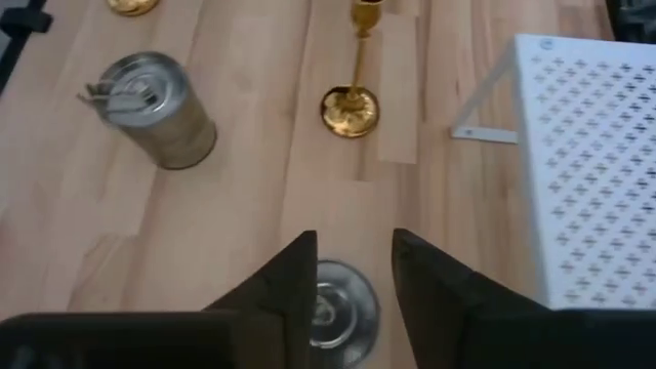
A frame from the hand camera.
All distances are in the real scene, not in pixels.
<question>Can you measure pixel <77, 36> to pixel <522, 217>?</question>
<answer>about 55.4 cm</answer>
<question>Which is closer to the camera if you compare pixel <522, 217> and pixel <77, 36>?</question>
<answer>pixel <522, 217></answer>
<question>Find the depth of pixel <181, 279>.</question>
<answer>about 31.4 cm</answer>
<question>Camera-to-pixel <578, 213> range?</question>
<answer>about 20.2 cm</answer>
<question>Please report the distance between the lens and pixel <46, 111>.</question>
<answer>about 37.0 cm</answer>
